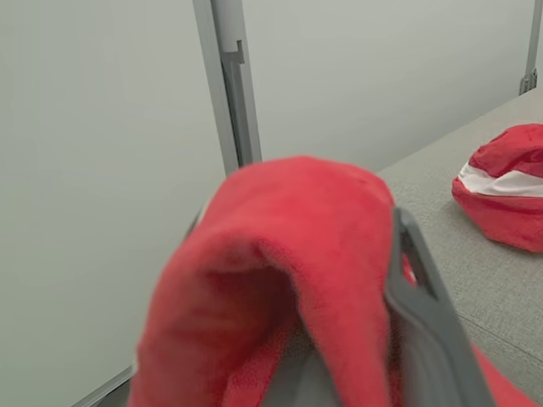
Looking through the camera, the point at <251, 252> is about 0.074 metres away.
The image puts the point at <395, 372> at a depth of 0.070 metres.
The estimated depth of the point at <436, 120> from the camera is 1.153 metres.
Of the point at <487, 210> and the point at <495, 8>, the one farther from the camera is the point at <495, 8>.
